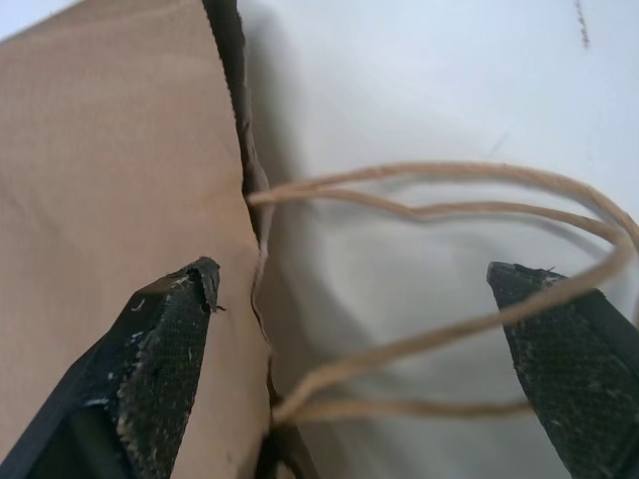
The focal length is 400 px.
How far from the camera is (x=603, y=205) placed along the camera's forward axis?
104 millimetres

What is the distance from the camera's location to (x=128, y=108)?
0.124 metres

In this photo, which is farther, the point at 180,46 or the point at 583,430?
the point at 180,46

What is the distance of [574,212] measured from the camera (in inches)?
4.21

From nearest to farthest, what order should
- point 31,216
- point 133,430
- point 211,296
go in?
1. point 133,430
2. point 211,296
3. point 31,216

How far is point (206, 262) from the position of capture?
100 mm

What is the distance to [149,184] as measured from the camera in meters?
0.123

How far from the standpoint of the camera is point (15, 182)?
0.435 ft

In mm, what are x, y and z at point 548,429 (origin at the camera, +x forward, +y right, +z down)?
(78, 46, 38)

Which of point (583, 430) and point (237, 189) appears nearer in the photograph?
point (583, 430)

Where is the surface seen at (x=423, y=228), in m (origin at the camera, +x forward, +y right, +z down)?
(0.126, 0.033, -0.003)

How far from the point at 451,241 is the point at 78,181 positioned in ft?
0.396

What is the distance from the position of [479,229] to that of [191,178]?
0.087m

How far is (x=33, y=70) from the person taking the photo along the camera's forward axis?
0.429 ft

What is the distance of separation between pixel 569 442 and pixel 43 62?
0.177 m

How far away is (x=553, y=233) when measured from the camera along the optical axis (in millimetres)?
109

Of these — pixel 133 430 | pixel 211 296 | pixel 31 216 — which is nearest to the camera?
pixel 133 430

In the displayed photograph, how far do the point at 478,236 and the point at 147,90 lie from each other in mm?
111

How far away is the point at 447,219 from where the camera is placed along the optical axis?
123 millimetres

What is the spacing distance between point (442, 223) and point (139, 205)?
95 mm

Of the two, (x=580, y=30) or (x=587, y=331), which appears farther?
(x=580, y=30)

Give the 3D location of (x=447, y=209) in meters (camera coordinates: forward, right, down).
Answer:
(0.123, 0.039, -0.009)
